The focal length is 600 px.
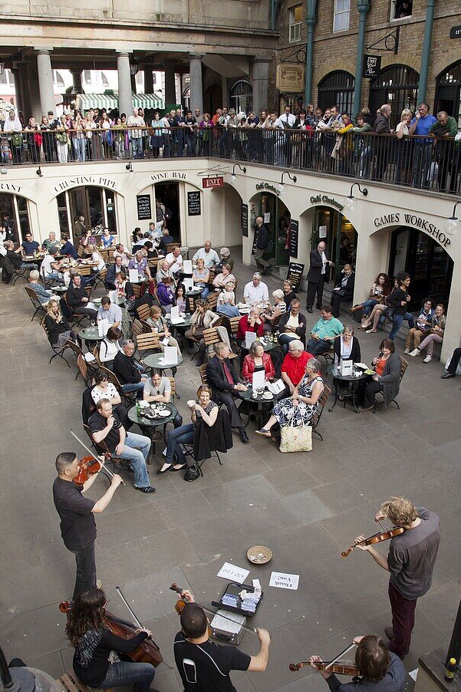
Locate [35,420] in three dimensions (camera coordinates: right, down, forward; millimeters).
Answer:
(-3304, 1273, 10158)

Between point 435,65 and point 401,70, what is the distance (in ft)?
4.79

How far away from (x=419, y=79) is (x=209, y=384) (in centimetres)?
1158

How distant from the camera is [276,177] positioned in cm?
1777

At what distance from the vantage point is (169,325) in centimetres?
1271

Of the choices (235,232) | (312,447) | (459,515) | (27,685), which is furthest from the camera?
(235,232)

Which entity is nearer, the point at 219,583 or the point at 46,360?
the point at 219,583

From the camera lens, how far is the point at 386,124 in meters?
13.3

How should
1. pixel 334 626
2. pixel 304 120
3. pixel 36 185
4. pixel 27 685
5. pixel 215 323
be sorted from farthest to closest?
pixel 36 185, pixel 304 120, pixel 215 323, pixel 334 626, pixel 27 685

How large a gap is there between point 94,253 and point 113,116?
7674mm

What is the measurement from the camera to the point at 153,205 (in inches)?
868

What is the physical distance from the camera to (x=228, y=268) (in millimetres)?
13811

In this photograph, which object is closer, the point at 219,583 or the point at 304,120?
the point at 219,583

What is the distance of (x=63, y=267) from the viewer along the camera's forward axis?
16.4 metres

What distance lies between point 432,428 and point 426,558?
16.7 ft

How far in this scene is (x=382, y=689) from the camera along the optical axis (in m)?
3.70

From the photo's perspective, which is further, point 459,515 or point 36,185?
point 36,185

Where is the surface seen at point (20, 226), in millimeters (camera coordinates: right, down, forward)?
(-7163, -4053, 20719)

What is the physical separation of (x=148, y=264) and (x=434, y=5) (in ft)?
32.1

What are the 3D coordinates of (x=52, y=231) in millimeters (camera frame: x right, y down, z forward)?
(-5944, -3819, 20277)

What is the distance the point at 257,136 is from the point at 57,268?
7.47 m

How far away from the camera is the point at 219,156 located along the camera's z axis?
21.4 metres

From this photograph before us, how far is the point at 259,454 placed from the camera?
892 cm
